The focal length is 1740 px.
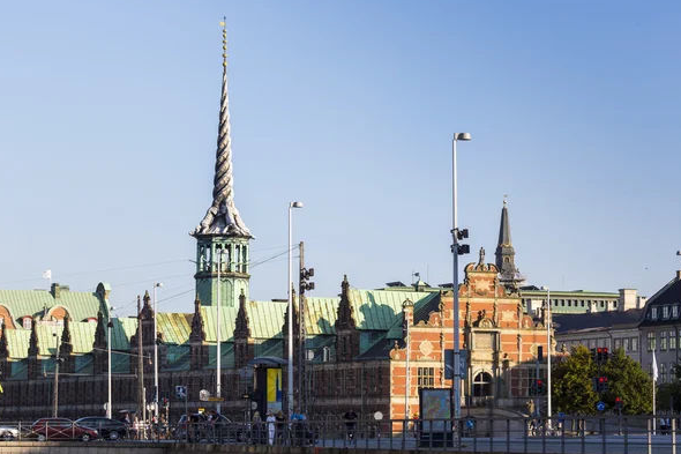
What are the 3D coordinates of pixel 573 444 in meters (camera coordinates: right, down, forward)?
(6.82, 6.36, 50.97)

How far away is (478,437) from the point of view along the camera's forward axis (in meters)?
57.2

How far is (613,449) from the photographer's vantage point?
48.3m

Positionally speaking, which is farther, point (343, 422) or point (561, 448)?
point (343, 422)

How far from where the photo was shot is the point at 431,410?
60567 millimetres

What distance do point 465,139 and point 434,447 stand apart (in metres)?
17.5

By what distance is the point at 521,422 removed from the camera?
56.6 meters

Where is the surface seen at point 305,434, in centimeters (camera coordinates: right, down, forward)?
(-136, 800, 6695)

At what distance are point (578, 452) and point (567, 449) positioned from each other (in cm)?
93

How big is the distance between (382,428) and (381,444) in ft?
11.1

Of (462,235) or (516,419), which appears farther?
(462,235)

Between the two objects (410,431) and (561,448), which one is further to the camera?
(410,431)

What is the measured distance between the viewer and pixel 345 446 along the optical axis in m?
61.5

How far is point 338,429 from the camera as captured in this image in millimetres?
68133

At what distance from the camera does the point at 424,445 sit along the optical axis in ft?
190

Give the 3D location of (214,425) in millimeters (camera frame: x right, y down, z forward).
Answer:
(-5416, 8507, 74512)

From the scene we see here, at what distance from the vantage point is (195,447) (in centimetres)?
7395

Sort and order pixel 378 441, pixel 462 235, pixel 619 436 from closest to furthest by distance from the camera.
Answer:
pixel 619 436
pixel 378 441
pixel 462 235

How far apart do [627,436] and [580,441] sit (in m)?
4.27

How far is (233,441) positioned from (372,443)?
1401cm

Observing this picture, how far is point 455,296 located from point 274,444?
9.44 metres

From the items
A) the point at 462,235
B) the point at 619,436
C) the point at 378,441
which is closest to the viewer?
the point at 619,436

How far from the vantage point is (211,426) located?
2948 inches
